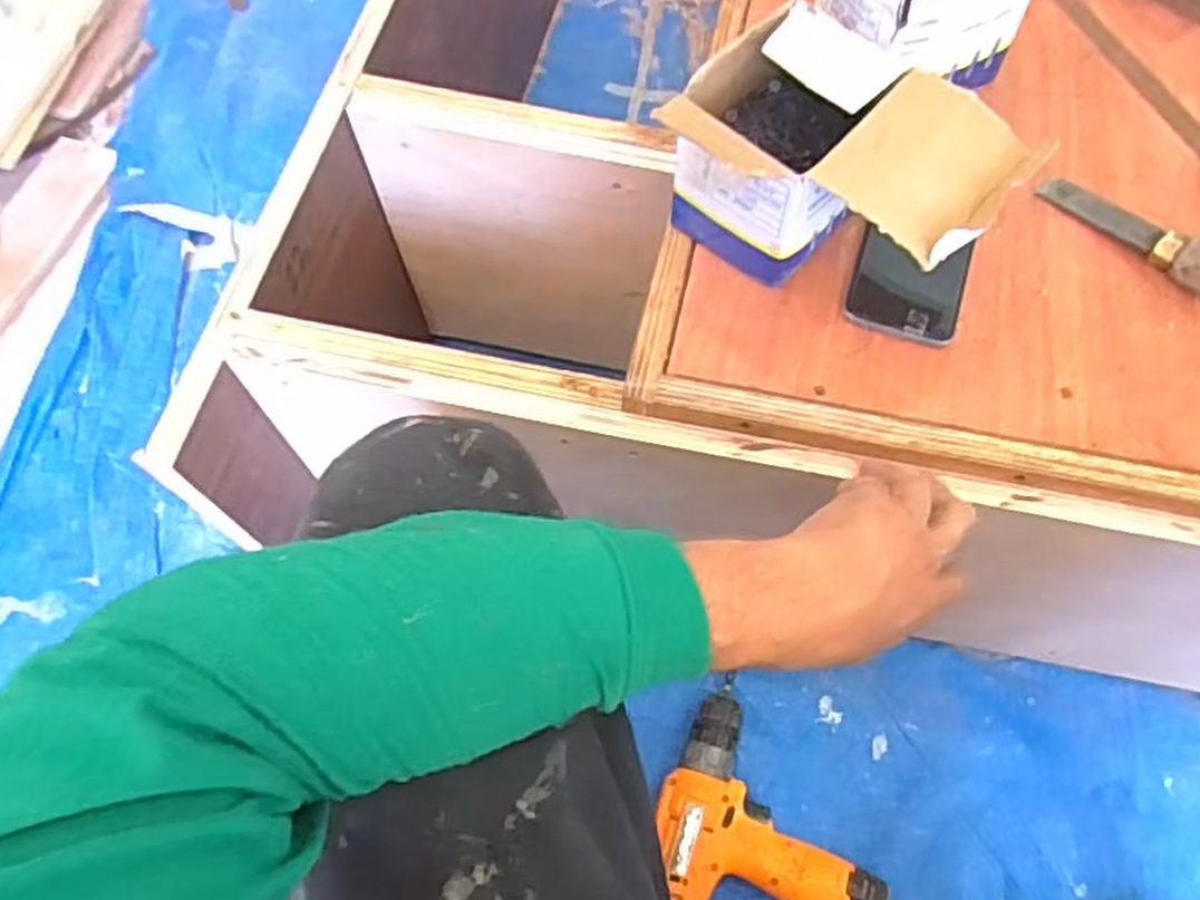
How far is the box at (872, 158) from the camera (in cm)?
53.7
